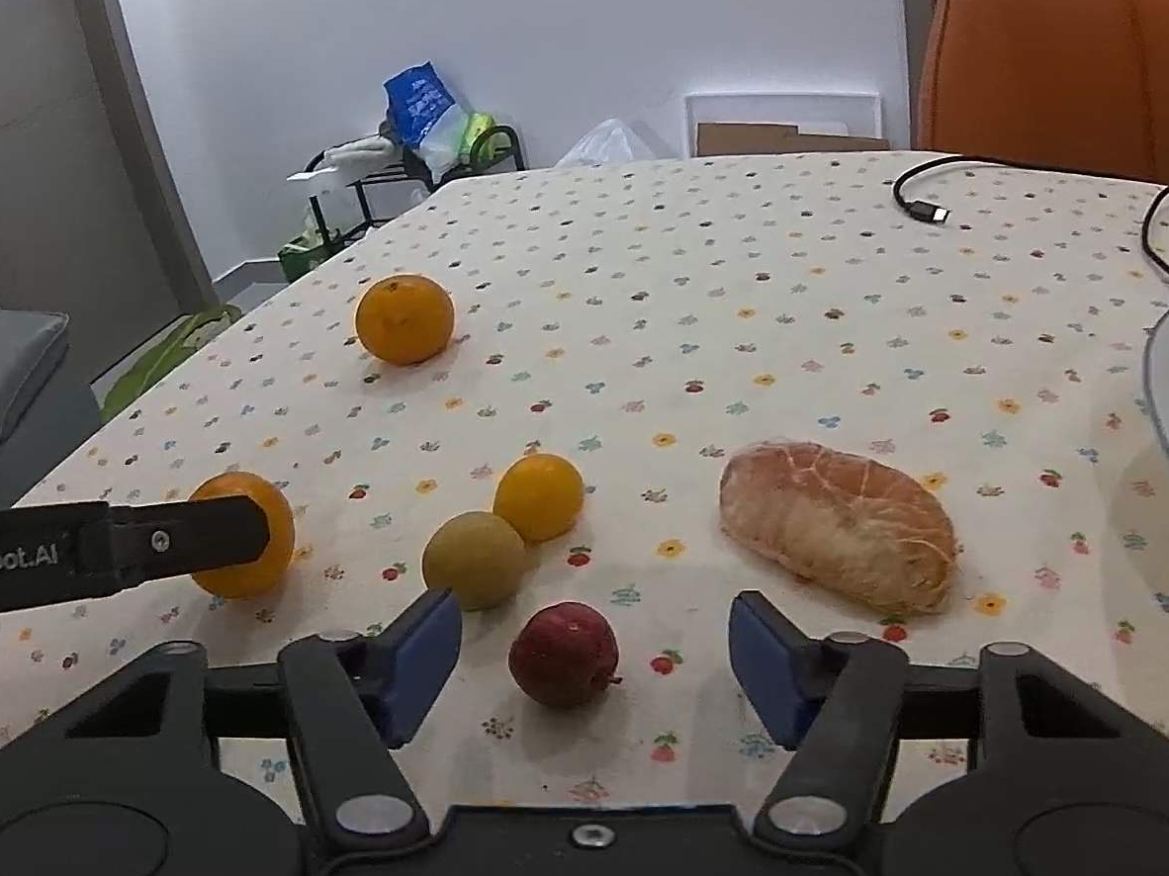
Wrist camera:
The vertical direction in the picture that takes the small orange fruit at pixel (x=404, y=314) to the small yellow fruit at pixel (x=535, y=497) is down.
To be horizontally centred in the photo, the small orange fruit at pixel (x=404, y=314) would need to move right.
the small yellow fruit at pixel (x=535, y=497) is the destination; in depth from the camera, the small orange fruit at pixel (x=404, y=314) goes closer
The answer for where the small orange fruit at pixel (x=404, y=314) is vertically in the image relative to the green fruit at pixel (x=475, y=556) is up.
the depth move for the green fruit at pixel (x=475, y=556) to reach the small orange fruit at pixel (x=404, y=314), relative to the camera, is farther
